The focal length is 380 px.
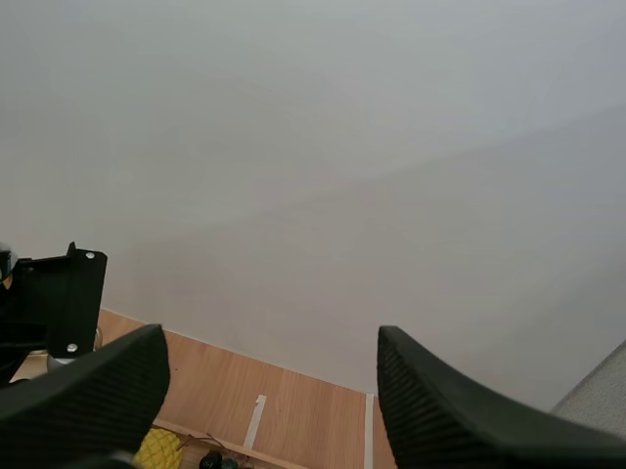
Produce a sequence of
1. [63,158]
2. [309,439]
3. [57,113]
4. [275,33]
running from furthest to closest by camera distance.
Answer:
[309,439], [63,158], [57,113], [275,33]

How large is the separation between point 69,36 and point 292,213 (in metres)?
0.29

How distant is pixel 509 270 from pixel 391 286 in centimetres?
13.9

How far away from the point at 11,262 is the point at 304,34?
30.7 cm

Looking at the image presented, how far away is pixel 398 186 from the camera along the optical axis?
0.41 meters

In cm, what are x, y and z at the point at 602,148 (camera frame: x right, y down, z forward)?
(27.5, -8.7, 36.0)

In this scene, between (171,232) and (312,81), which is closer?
(312,81)

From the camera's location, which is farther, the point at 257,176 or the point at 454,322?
the point at 454,322

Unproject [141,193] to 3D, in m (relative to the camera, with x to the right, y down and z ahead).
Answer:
(-0.215, -0.055, 0.466)

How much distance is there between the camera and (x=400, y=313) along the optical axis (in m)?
0.50

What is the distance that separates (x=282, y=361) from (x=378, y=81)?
427mm

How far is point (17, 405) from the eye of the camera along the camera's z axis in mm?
64

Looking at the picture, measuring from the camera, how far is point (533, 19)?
0.31 metres

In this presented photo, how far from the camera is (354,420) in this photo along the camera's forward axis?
1.821 ft

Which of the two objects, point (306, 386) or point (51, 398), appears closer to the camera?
point (51, 398)

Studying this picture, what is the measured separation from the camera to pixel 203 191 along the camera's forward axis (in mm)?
451

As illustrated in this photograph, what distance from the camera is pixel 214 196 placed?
17.80 inches

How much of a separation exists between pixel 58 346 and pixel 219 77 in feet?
0.92

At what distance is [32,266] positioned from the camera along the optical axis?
0.31 meters

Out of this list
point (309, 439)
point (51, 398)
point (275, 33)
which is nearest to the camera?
point (51, 398)

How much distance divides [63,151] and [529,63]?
50.9 centimetres

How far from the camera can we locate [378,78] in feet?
1.17

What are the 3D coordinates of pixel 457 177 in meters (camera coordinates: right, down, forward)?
(0.148, -0.064, 0.395)
